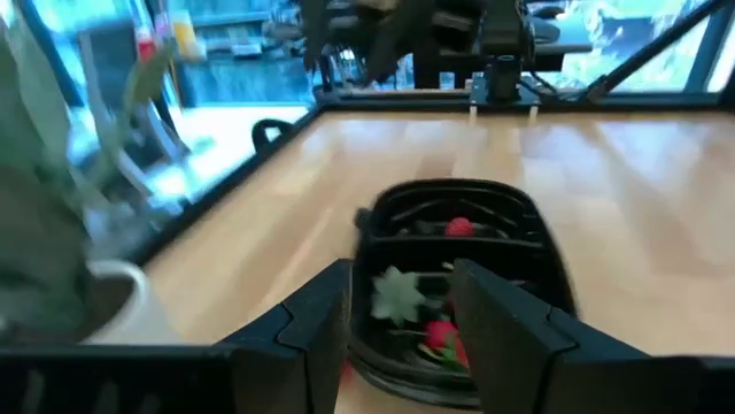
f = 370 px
Left/right offset of the red raspberry at (x=461, y=222) with respect to the end effector? Measure in cm. Roughly is fine.
Answer: Looks like 8cm to the right.
How far off is the white pot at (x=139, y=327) from whoever took this picture? Measure in cm. Roughly is fine.
Answer: Depth: 22cm.
Alignment to the white pot, two components please: lateral and vertical. Measure in cm. Roughly is fine.
Answer: Go 15cm to the left and 9cm down.
Along the approach direction, how far is the red raspberry at (x=461, y=222) past the fingertips? Measure in cm. Roughly is fine.
Answer: 24cm more.
